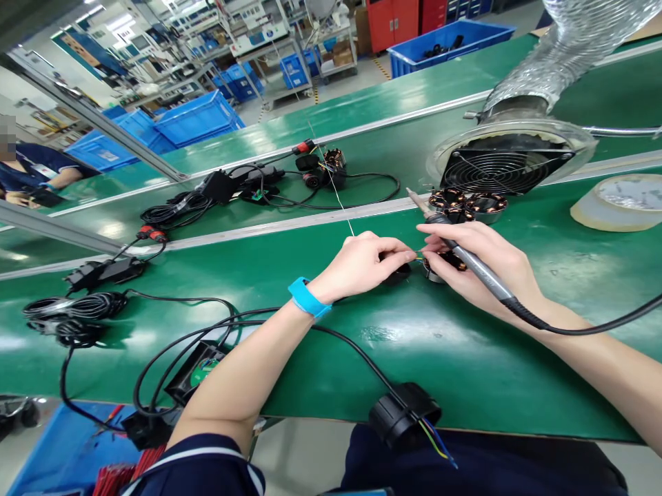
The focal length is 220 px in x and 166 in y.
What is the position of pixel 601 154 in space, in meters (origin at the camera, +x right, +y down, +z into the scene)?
(0.457, -0.209, 0.377)

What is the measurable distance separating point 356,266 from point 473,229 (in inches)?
4.78

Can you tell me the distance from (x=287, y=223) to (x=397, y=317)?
34.2cm

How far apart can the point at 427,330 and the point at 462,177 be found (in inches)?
11.60

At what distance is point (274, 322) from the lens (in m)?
0.243

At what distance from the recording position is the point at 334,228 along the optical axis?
44.4 cm

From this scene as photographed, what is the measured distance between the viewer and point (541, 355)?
24.6 centimetres

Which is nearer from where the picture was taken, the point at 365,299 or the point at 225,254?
the point at 365,299

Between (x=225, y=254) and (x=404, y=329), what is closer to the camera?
(x=404, y=329)

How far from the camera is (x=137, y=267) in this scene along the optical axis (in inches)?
20.85

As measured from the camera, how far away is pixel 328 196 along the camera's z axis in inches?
20.47

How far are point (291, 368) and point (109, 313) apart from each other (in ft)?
1.541

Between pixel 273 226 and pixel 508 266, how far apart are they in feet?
1.429

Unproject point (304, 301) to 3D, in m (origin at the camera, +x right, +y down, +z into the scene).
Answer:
(-0.028, 0.076, 0.233)

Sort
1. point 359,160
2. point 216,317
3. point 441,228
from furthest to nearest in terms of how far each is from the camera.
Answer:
point 359,160 → point 216,317 → point 441,228

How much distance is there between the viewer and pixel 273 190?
581 millimetres

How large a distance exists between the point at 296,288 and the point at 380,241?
0.122 m

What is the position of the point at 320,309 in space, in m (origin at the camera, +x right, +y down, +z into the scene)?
(-0.011, 0.088, 0.234)

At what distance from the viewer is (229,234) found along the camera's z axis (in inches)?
21.13

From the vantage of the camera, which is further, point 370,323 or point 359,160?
point 359,160

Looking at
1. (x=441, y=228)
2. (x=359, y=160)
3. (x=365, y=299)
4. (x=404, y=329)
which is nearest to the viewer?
(x=441, y=228)

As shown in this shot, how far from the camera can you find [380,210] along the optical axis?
0.434 m

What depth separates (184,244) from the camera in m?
0.573
